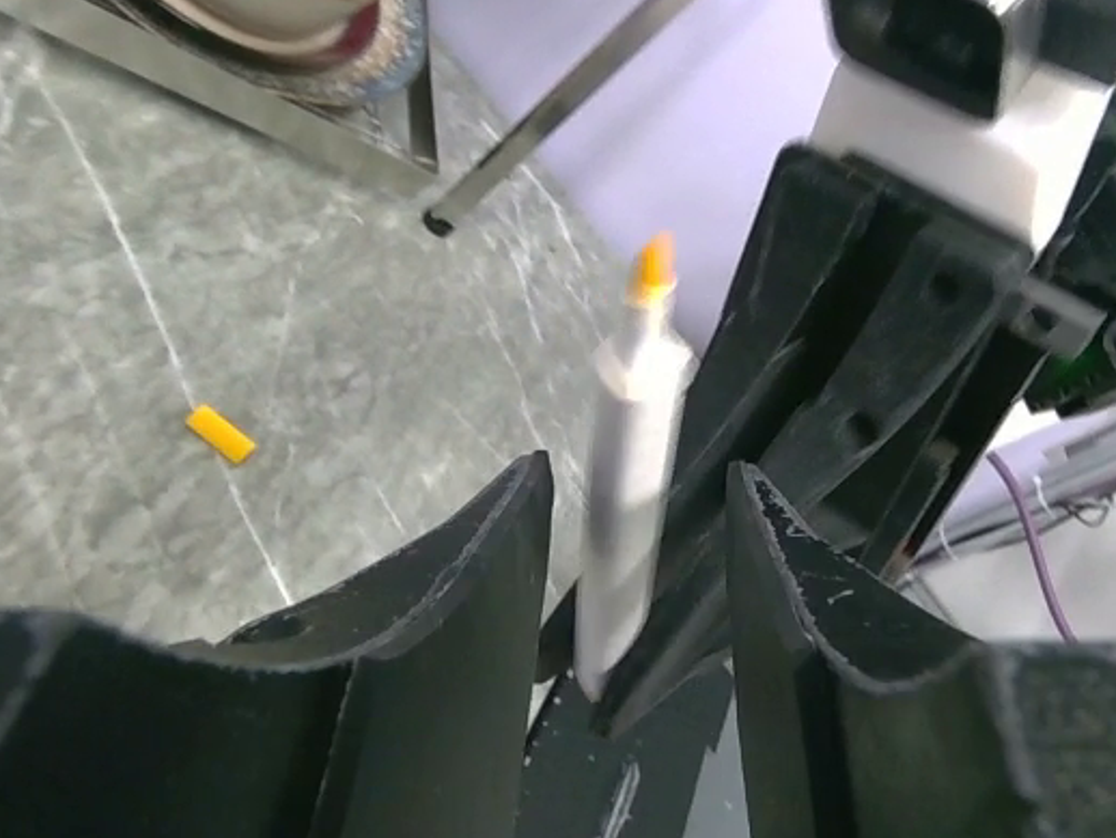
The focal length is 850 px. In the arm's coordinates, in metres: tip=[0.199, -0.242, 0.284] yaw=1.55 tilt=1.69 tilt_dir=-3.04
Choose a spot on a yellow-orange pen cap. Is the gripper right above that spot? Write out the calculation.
Yellow-orange pen cap: pixel (218, 434)
Going straight down, the gripper lands at: (640, 478)
Offset right in the image ≈ -0.024 m
Offset up in the image ≈ 0.174 m
Image right, in the arm's axes = (cos(yaw), sin(yaw)) = (cos(1.55), sin(1.55)) = (0.021, 1.000)
Image up, in the arm's axes = (-sin(yaw), cos(yaw)) = (-1.000, 0.021)
Move = offset right · image right + offset up · image up = -0.024 · (0.021, 1.000) + 0.174 · (-1.000, 0.021) = (-0.175, -0.020) m
New position = tip + move = (0.199, -0.242) + (-0.175, -0.020) = (0.024, -0.262) m
Distance to move = √((-0.175)² + (-0.020)²) = 0.176 m
Lined up (within 0.02 m)? 0.176 ≥ 0.02, so no
